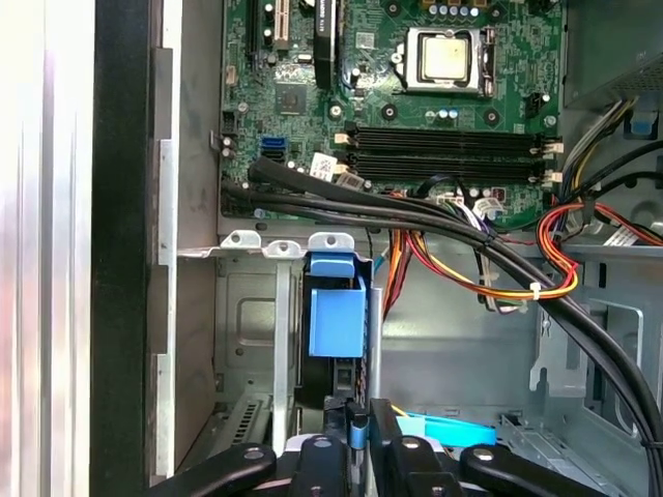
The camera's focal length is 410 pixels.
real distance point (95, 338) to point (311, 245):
0.081 m
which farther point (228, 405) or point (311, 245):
Point (228, 405)
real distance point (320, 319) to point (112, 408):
0.078 m
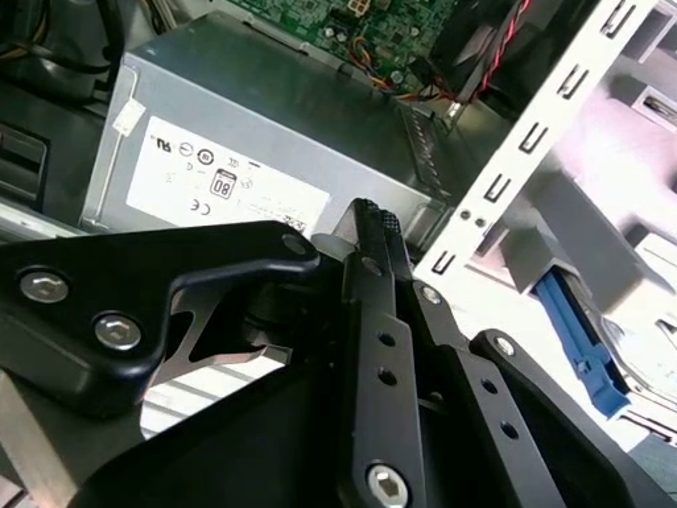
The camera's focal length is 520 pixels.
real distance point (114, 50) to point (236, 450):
0.331 m
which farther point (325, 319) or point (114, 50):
Point (114, 50)
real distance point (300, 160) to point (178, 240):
0.120 m
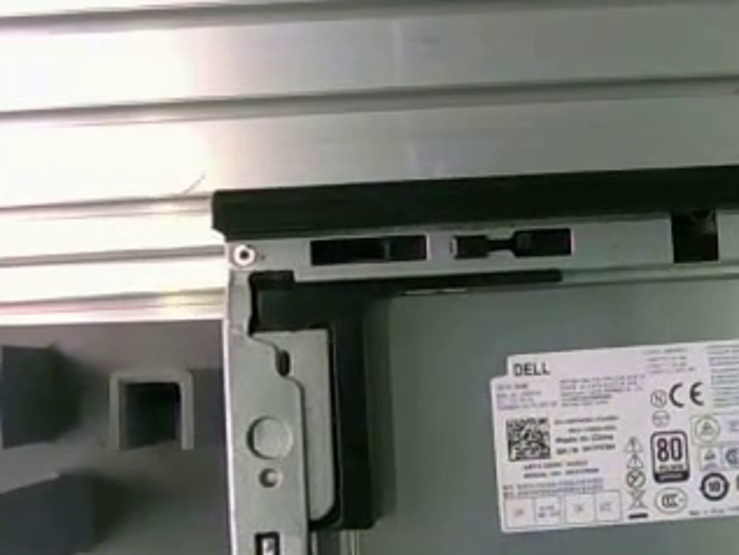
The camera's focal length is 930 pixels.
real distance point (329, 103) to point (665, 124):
0.140 m
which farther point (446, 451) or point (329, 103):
Point (329, 103)
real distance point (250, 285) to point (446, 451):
0.060 m
